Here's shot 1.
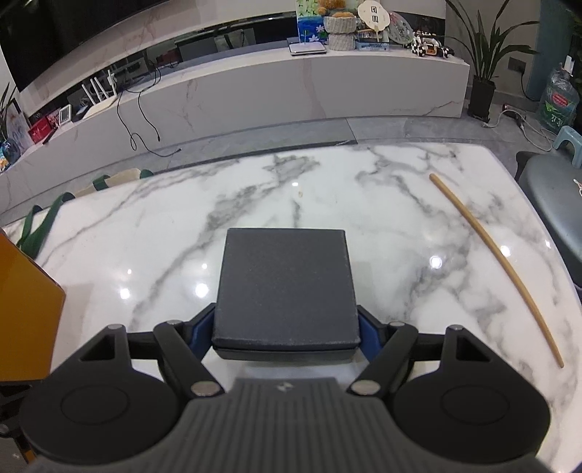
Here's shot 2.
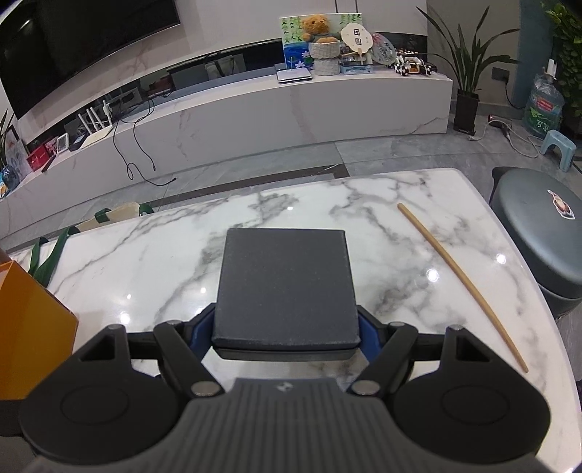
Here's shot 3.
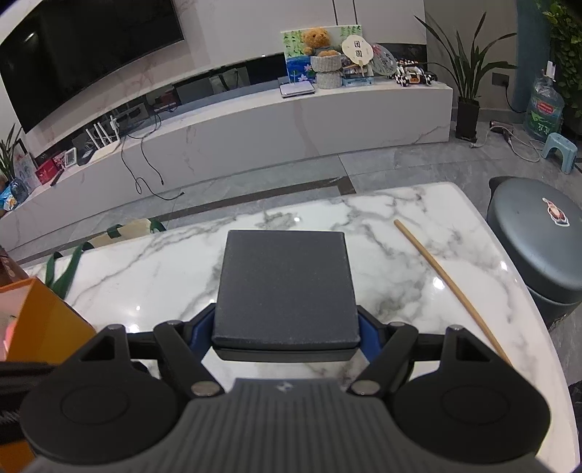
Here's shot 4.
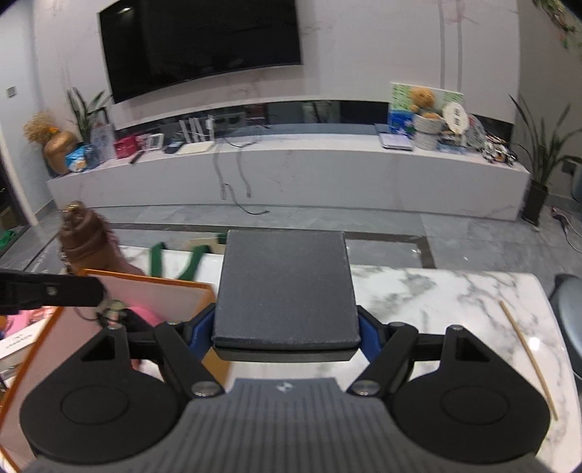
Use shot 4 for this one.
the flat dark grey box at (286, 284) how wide 6.4cm
